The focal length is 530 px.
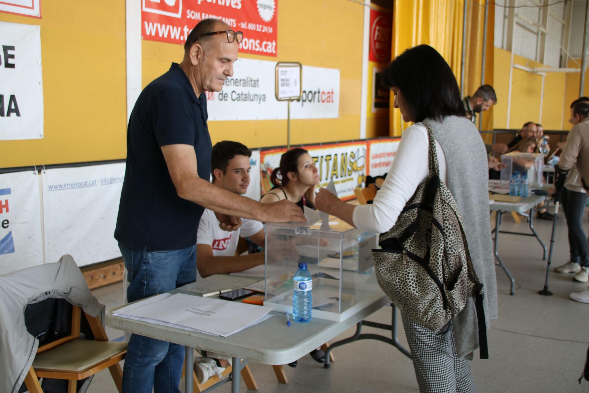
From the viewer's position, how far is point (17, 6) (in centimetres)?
366

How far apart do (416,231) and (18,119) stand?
3.21m

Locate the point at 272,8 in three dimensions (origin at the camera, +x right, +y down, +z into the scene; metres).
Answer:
(-0.26, -2.18, 6.14)

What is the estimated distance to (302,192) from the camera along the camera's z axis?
346 centimetres

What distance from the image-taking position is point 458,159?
64.1 inches

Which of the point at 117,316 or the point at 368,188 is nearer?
the point at 117,316

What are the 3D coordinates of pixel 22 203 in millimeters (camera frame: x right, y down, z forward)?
(-1818, 45, 3529)

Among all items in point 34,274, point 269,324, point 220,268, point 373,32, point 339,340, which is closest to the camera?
point 269,324

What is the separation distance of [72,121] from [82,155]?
0.93 feet

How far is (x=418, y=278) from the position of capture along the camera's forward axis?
1598 mm

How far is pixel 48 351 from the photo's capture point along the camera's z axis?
79.7 inches

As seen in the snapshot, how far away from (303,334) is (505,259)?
4.40 m

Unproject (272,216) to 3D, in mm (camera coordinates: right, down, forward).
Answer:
(-70, 64, 1658)

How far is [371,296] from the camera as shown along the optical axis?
1.84m

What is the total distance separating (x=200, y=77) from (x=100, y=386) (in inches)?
66.0

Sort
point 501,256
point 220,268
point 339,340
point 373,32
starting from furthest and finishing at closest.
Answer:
point 373,32, point 501,256, point 339,340, point 220,268

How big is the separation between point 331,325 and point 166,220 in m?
0.69

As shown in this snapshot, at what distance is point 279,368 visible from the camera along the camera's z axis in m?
2.71

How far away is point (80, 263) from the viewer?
4.01 m

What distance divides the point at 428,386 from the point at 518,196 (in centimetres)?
303

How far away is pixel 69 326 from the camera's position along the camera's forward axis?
214 cm

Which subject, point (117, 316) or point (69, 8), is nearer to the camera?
point (117, 316)
